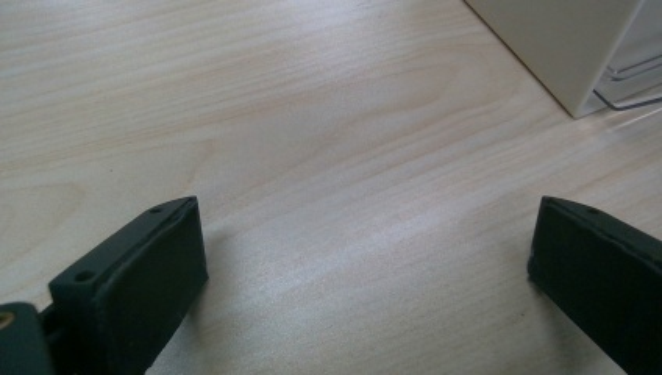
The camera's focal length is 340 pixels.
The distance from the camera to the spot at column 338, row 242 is 13 cm.
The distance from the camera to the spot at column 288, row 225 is 13 cm.
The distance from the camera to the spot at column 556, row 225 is 9 cm.
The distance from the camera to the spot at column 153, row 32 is 18 cm.
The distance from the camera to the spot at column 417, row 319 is 12 cm.
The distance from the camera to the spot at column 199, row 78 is 17 cm.
